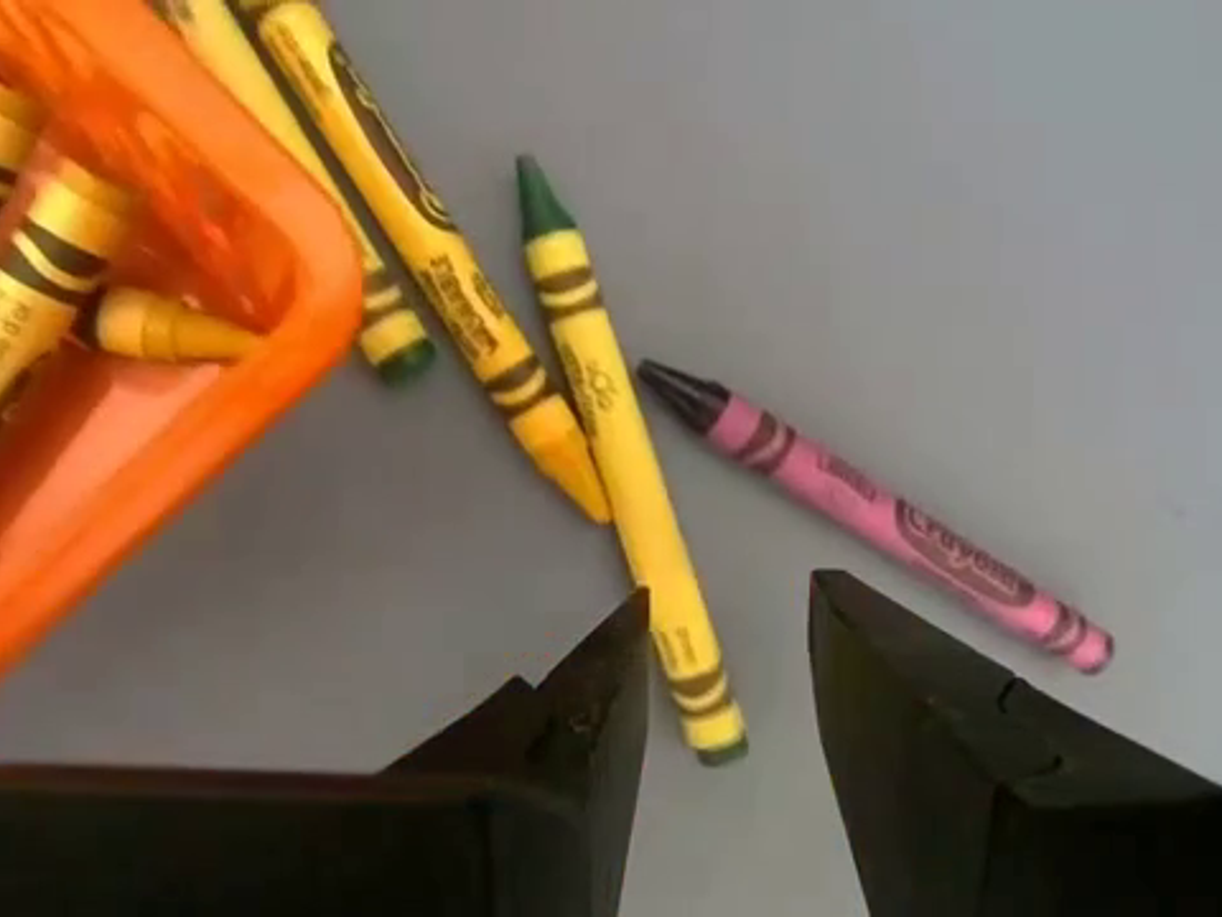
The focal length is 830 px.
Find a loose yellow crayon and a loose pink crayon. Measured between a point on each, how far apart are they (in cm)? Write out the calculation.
Loose yellow crayon: at (625, 459), depth ≈ 12.0 cm
Loose pink crayon: at (882, 505), depth ≈ 13.0 cm
Difference in the image plane ≈ 4.1 cm
Depth difference = 13.0 - 12.0 = 1.0 cm
Distance = √(difference in the image plane² + depth difference²) = √(4.1² + 1.0²) = 4.2 cm
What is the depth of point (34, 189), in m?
0.098
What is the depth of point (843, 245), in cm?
13.3
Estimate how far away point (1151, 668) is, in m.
0.149
